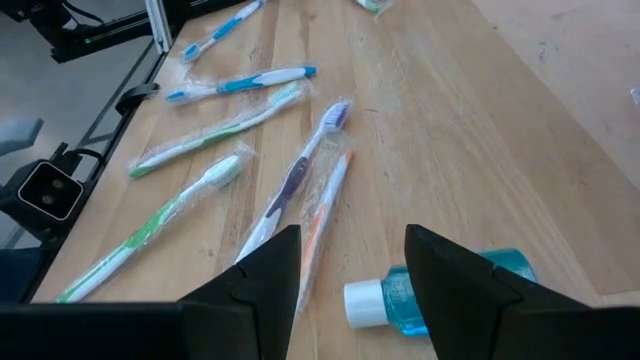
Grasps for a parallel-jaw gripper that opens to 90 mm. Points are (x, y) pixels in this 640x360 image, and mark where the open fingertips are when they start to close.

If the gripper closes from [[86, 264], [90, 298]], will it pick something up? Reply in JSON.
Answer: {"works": false, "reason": "off_balance"}

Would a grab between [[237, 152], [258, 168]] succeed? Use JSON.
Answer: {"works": false, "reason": "slips"}

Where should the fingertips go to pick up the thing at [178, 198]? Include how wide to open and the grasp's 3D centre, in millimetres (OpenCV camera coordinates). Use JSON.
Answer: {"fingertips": [[162, 201], [190, 232]], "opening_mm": 53, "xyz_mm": [-118, 28, 260]}

